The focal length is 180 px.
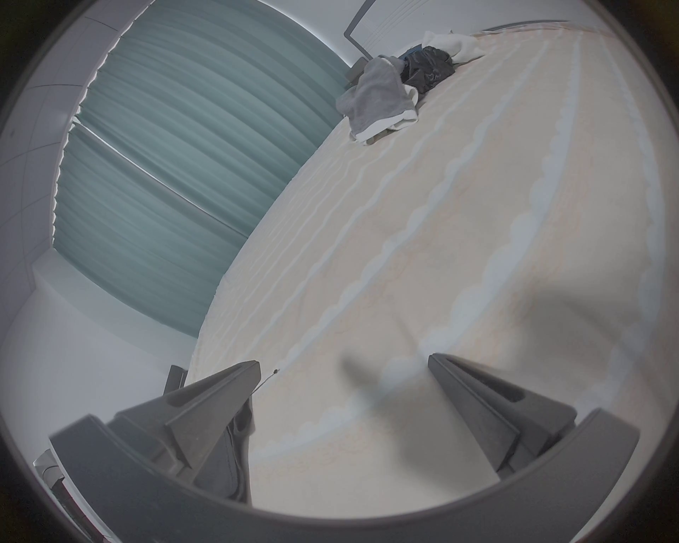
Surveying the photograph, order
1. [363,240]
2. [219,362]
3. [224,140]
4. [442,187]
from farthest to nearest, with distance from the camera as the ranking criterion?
[224,140] → [219,362] → [363,240] → [442,187]

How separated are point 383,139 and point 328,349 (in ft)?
1.11

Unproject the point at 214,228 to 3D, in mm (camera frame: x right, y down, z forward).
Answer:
(-1095, -389, 1409)

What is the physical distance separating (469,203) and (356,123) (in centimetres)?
33.0

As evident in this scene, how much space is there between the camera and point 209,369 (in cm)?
39.1

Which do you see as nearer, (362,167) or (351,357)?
(351,357)

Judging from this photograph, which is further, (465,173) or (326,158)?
(326,158)

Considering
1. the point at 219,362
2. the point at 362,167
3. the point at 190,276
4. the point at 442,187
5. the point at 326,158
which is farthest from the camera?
the point at 190,276

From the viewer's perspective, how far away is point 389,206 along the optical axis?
16.7 centimetres

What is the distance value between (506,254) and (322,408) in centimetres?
14.6

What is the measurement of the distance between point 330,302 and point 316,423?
0.321ft

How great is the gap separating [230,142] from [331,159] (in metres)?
1.21

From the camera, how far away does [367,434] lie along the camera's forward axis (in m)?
0.08

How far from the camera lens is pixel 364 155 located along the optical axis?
29.5 cm

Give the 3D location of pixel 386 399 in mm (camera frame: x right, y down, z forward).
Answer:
(25, 68, 85)

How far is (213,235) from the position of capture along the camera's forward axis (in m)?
1.44

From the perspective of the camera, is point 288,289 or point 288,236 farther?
point 288,236

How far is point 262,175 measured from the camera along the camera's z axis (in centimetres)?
131.4

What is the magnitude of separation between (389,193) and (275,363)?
21.8 centimetres

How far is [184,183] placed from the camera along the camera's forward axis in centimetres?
112.5

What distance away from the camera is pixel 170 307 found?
160.5cm

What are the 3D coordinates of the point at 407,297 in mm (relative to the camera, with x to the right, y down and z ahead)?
(42, 15, 109)

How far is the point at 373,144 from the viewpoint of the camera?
295mm
